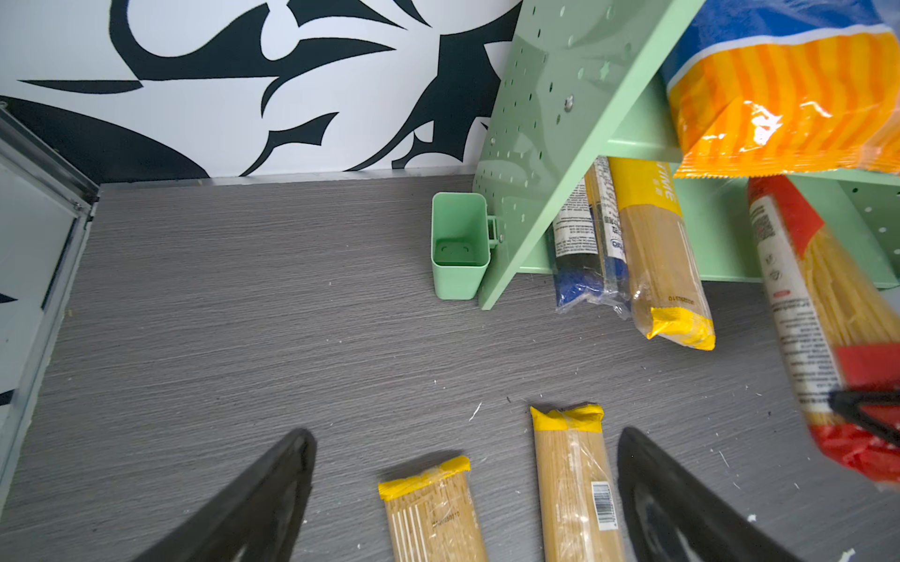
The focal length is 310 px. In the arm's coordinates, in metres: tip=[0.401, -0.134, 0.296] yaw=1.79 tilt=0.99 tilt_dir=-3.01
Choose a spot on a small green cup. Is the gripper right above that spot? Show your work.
Small green cup: pixel (464, 227)
Spot straight below the gripper: (422, 457)
Offset right in the image ≈ 0.040 m
Offset up in the image ≈ 0.249 m
Image right, in the arm's axes = (cos(yaw), sin(yaw)) = (cos(1.79), sin(1.79)) = (-0.217, 0.976)
Image up, in the arm's axes = (-sin(yaw), cos(yaw)) = (-0.976, -0.217)
Move = offset right × image right + offset up × image up = 0.040 × (-0.217, 0.976) + 0.249 × (-0.976, -0.217) = (-0.252, -0.015) m
Goal = tip + move = (0.401, -0.134) + (-0.252, -0.015) = (0.149, -0.149) m
Length of the move = √((-0.252)² + (-0.015)²) = 0.252 m
Lined up (within 0.02 m)? 0.252 ≥ 0.02, so no
